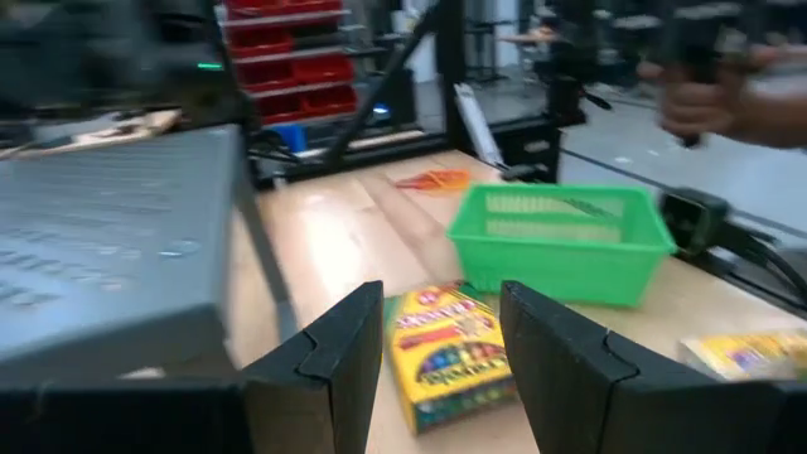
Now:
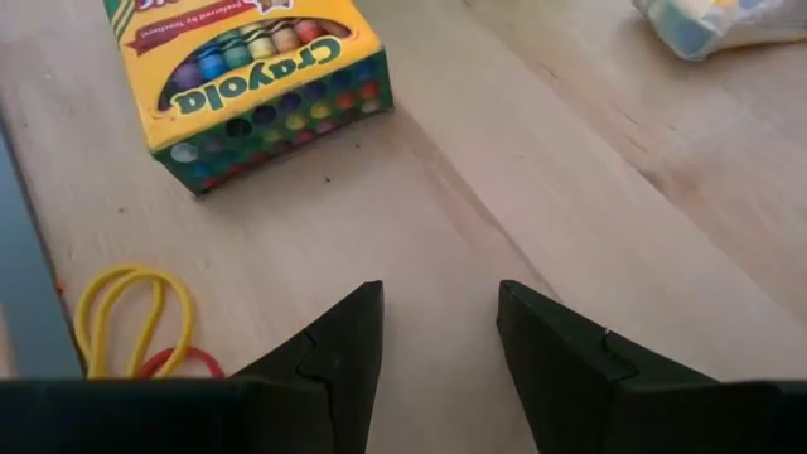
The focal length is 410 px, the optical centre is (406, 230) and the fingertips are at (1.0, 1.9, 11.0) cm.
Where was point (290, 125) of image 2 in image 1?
[478, 399]
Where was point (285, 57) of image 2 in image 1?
[478, 362]
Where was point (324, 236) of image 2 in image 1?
out of view
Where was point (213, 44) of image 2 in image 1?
[440, 350]
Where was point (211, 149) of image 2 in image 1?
[439, 407]
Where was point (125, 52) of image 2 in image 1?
[394, 349]
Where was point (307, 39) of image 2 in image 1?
[489, 354]
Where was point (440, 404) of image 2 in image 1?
out of view
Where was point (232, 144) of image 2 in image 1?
[450, 405]
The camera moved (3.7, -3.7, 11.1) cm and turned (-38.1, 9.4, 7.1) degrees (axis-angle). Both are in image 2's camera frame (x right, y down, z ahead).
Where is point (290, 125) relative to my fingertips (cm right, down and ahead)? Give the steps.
Same point in image 1: (478, 399)
Lens distortion: small
Corrected for the turn = (478, 399) rotated by (38.1, -9.4, -7.1) degrees = (409, 109)
Shift in x = 409 - 290 = 119 px
Pixels from centre = 409 - 406 = 3 px
Depth = (focal length * move right - pixels from centre * move ahead) / shift = (410 * 3.7 - 3 * 11.1) / 119 = (1517 - 33.3) / 119 = 1483.7 / 119 = 12.5 cm
Right of the camera = (x - centre x) * depth / focal length = (290 - 406) * 12.5 / 410 = -3.5 cm
Down from the camera = (y - centre y) * depth / focal length = (125 - 230) * 12.5 / 410 = -3.2 cm
From the fingertips = (right, down, depth) - fingertips = (-3.5, -3.2, 12.5) - (1.0, 1.9, 11.0) = (-4.5, -5.1, 1.5) cm
Between the fingers? no
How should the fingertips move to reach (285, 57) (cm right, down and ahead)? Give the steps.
Same point in image 1: (478, 362)
Lens distortion: small
Corrected for the turn = (478, 362) rotated by (38.1, -9.4, -7.1) degrees = (407, 73)
Shift in x = 407 - 285 = 122 px
Pixels from centre = 407 - 406 = 1 px
Depth = (focal length * move right - pixels from centre * move ahead) / shift = (410 * 3.7 - 1 * 11.1) / 122 = (1517 - 11.1) / 122 = 1505.9 / 122 = 12.3 cm
Right of the camera = (x - centre x) * depth / focal length = (285 - 406) * 12.3 / 410 = -3.6 cm
Down from the camera = (y - centre y) * depth / focal length = (57 - 230) * 12.3 / 410 = -5.2 cm
From the fingertips = (right, down, depth) - fingertips = (-3.6, -5.2, 12.3) - (1.0, 1.9, 11.0) = (-4.6, -7.1, 1.3) cm
Between the fingers? no
